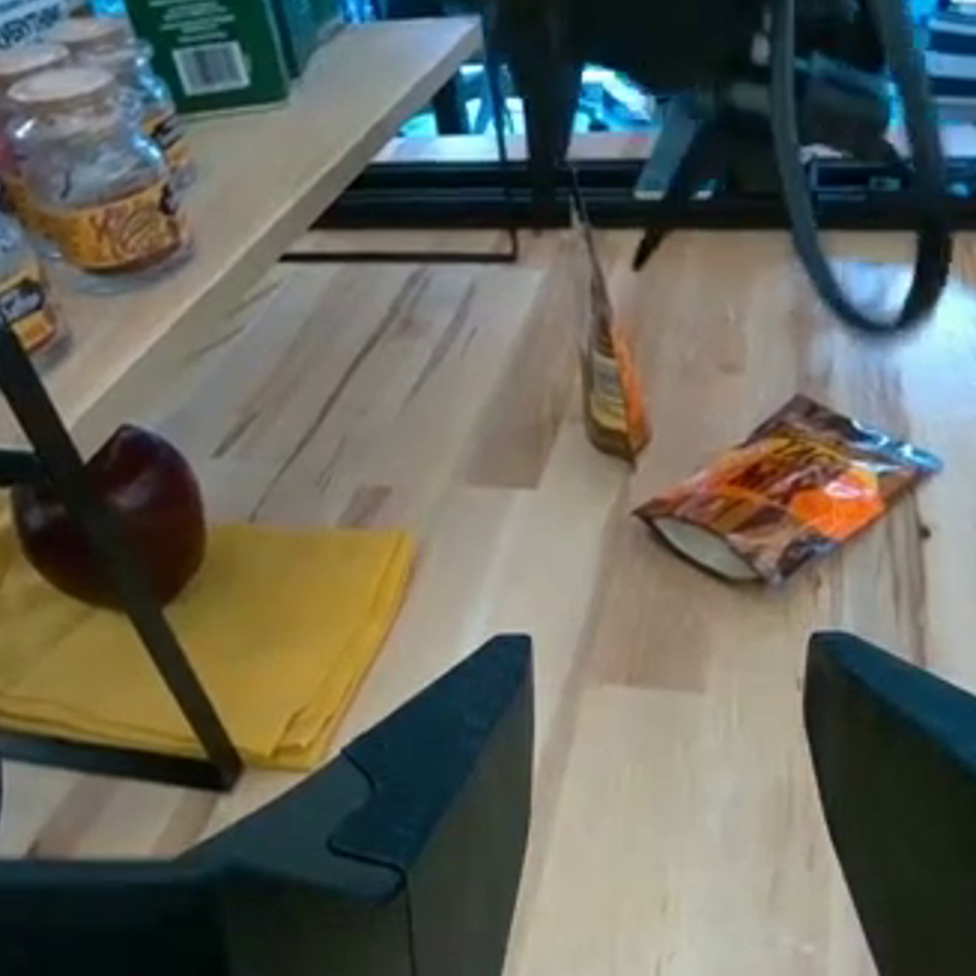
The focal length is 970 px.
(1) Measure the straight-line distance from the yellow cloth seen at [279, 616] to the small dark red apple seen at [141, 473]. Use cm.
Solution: 7.7 centimeters
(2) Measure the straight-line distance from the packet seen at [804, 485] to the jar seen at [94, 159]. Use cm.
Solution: 28.8 centimeters
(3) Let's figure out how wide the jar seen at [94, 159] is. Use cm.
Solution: 4.0 centimeters
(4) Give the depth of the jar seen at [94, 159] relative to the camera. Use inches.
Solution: 11.2 inches
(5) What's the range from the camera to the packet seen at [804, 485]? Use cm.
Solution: 41.2 centimeters
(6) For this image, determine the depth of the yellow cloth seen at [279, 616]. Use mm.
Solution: 392 millimeters
